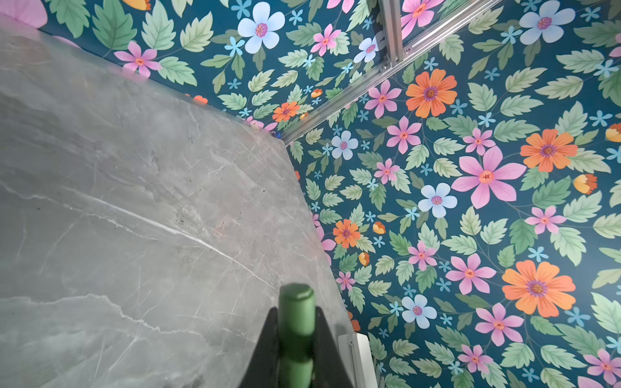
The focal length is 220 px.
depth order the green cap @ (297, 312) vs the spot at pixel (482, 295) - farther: spot at pixel (482, 295)
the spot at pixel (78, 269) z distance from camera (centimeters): 21
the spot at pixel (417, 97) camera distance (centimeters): 60
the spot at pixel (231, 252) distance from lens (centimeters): 37
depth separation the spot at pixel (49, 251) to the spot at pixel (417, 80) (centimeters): 41
